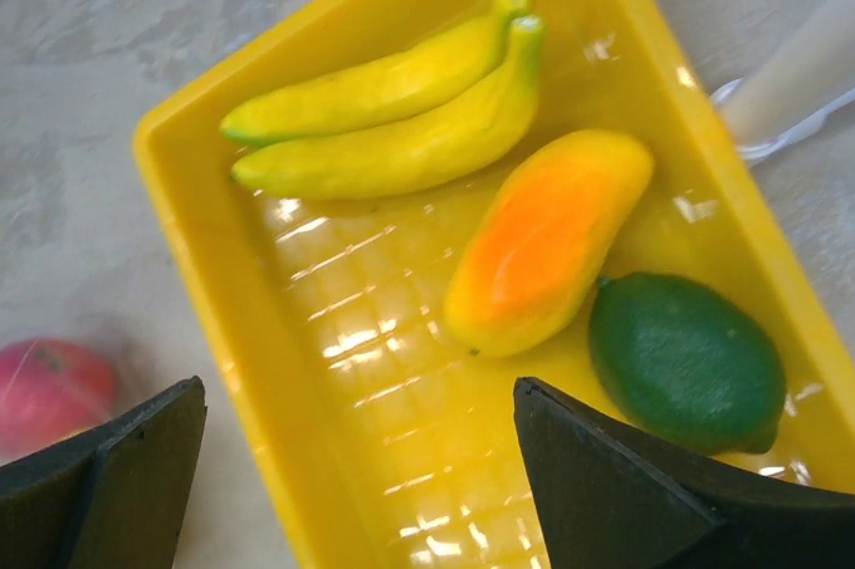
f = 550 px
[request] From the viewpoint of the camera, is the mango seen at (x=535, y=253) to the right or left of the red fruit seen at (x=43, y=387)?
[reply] right
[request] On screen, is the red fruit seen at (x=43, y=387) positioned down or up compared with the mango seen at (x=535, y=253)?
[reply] down
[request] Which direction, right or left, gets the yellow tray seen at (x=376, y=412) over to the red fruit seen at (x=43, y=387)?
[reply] left
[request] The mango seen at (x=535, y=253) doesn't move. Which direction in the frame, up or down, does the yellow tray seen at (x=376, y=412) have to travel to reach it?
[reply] up
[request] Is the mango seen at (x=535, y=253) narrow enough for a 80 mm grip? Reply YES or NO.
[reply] YES
